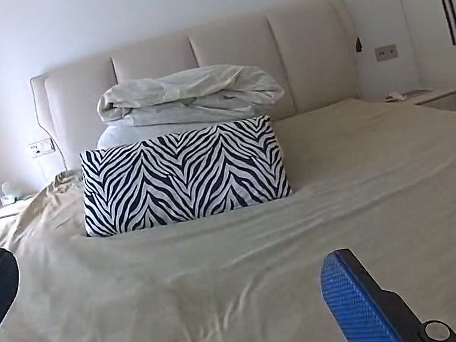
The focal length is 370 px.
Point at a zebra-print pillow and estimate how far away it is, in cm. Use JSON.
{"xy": [227, 166], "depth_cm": 108.5}
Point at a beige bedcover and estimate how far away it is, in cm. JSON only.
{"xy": [396, 174], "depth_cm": 86.6}
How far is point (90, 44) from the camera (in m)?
2.20
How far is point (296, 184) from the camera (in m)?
1.05
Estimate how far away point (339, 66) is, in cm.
204.3
